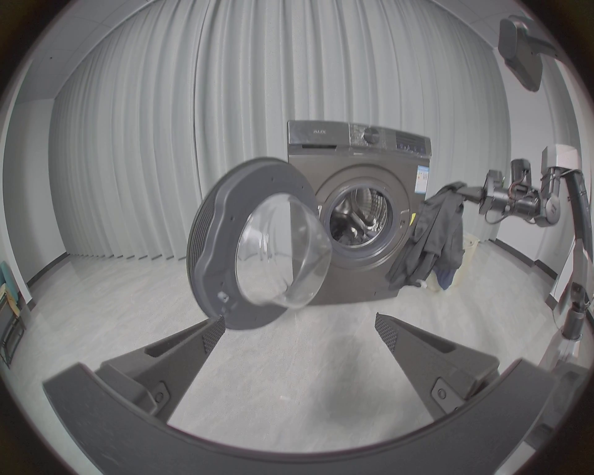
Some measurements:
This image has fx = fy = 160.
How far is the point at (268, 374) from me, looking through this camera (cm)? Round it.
49 cm
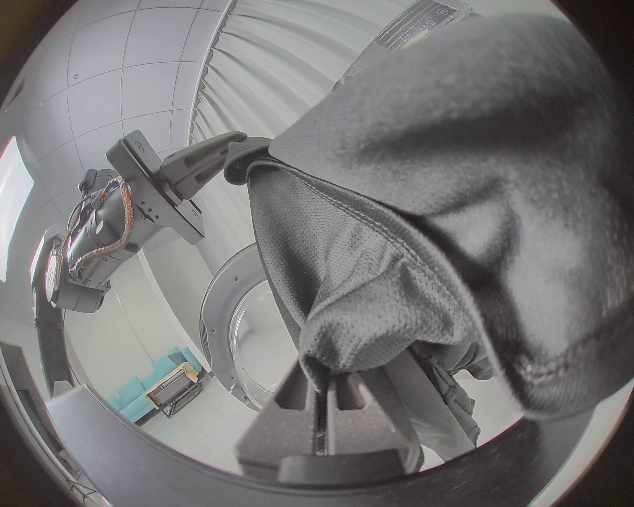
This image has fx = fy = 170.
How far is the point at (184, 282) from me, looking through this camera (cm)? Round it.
312 cm
